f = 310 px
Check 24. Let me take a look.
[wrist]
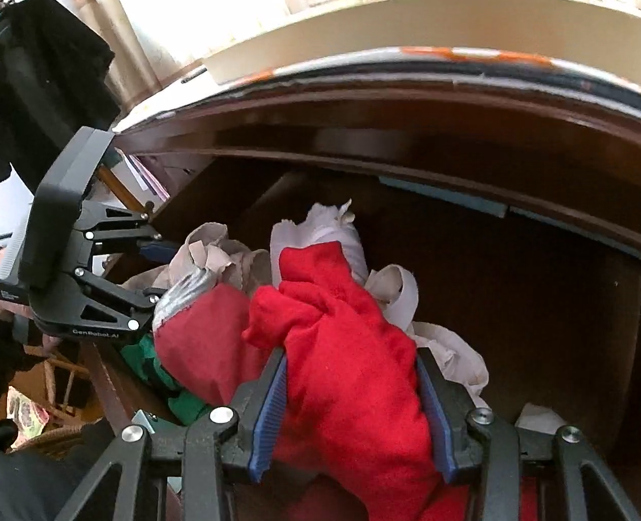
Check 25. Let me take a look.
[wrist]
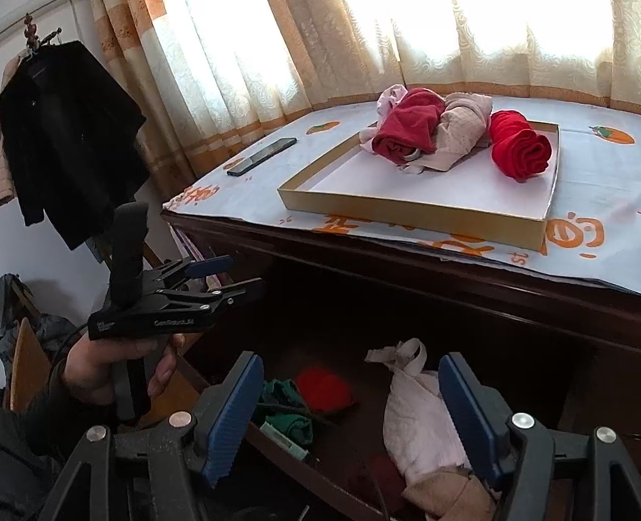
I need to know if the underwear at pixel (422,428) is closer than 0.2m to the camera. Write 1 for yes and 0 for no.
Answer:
0
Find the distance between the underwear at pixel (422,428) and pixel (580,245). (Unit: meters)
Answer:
0.208m.
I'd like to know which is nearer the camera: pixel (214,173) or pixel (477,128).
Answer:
Pixel (477,128).
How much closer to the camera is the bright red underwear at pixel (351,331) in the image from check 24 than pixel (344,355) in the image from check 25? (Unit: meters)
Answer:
0.272m.
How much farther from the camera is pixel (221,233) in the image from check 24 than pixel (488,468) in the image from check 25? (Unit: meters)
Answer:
0.164m.
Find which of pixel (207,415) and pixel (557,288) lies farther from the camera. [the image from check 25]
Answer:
Pixel (557,288).
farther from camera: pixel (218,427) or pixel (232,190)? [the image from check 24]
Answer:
Pixel (232,190).
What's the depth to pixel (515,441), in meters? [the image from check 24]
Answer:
0.057m.
